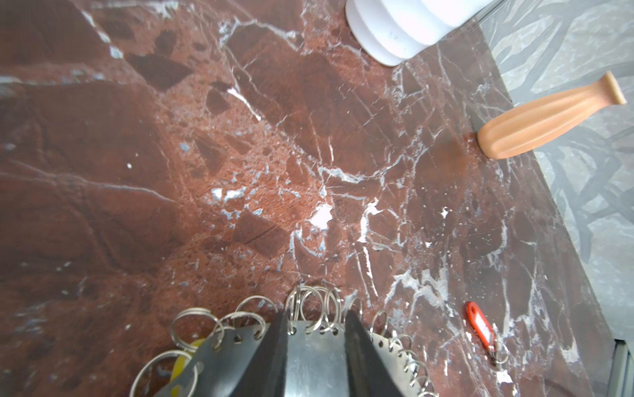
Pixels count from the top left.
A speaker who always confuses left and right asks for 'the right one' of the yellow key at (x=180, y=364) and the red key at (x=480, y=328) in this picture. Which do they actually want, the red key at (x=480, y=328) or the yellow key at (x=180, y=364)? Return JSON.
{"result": "the yellow key"}
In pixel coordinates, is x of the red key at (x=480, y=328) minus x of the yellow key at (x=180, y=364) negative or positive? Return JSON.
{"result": "positive"}
